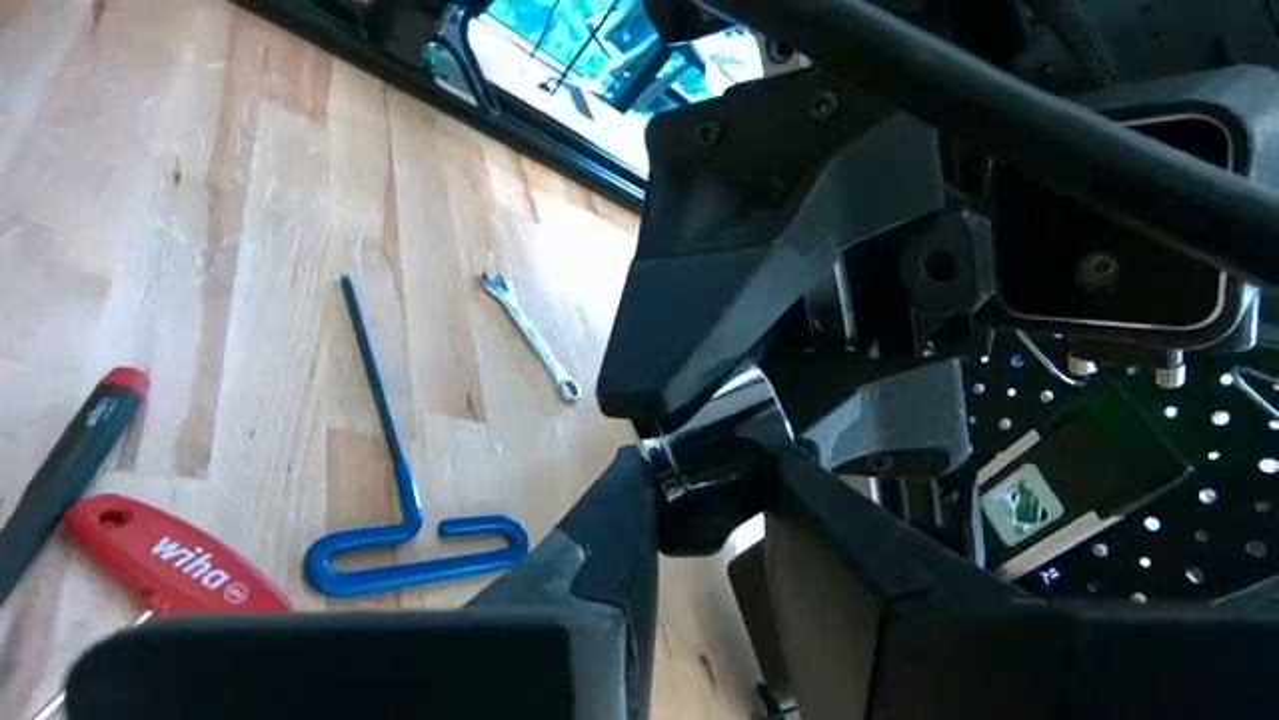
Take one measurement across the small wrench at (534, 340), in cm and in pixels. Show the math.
True size ≈ 10.8 cm
Endpoints: (487, 273), (576, 399)
Size in pixels = √((576 − 487)² + (399 − 273)²) = 154 px
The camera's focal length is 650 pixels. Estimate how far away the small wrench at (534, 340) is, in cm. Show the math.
Depth = focal length × true size / size in pixels = 650 × 10.8 / 154 = 45.6 cm
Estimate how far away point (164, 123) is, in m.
0.342
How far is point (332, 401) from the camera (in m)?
0.302
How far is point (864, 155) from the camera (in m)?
0.113
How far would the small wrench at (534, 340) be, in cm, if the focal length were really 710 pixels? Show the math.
Depth = focal length × true size / size in pixels = 710 × 10.8 / 154 = 49.8 cm
